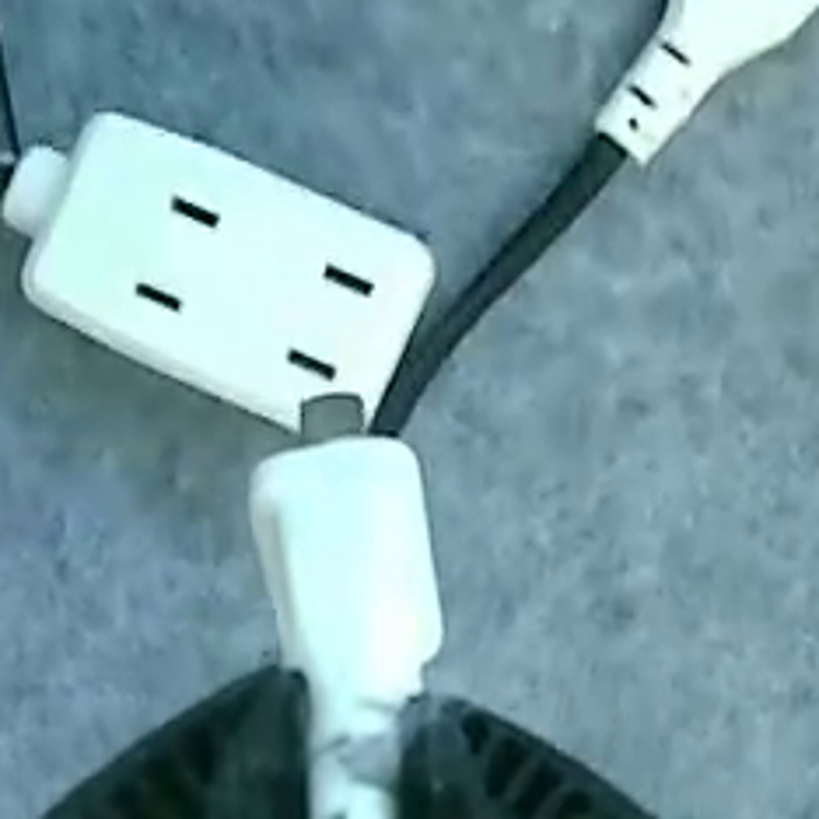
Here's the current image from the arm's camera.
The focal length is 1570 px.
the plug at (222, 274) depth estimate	208 millimeters
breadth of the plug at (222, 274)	30 millimeters
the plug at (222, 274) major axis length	59 millimeters
